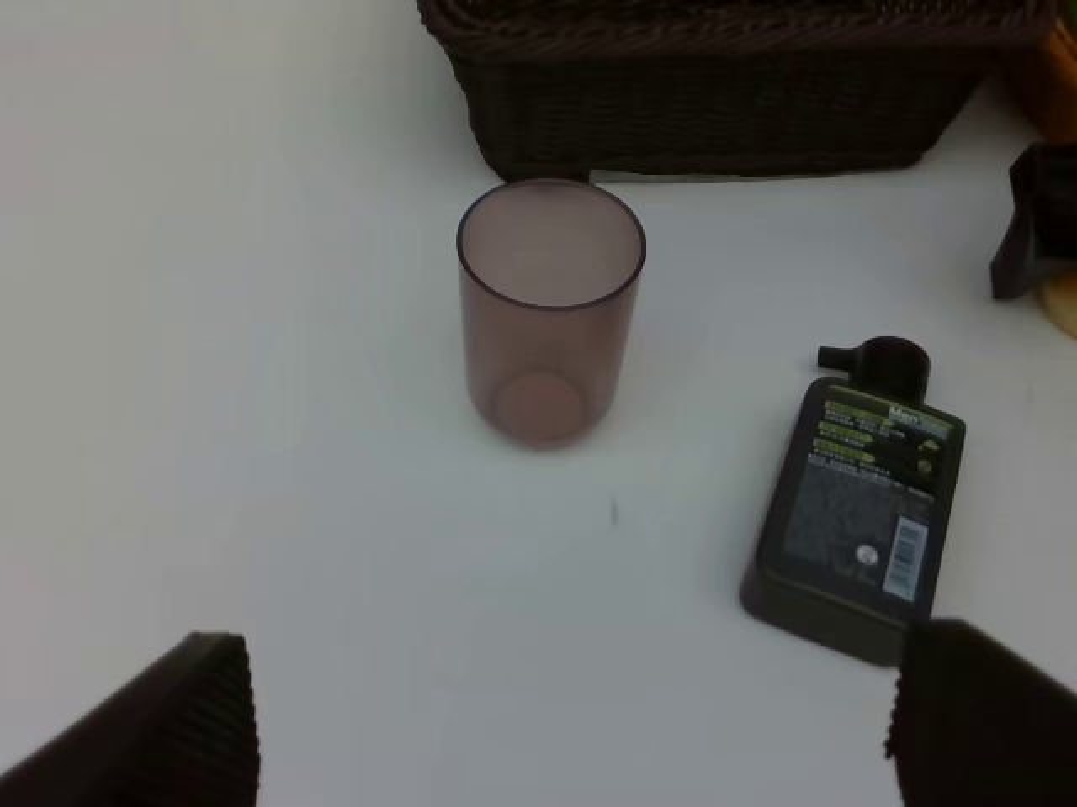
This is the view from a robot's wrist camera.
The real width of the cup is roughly 62 mm.
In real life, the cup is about 109 mm long.
